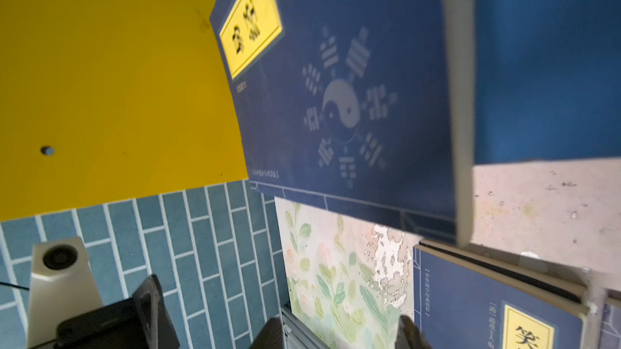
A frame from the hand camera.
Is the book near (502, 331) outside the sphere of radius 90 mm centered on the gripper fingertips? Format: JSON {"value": true}
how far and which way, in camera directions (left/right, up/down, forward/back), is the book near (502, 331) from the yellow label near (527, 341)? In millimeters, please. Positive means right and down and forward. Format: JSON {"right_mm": -9, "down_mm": 0, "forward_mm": 14}
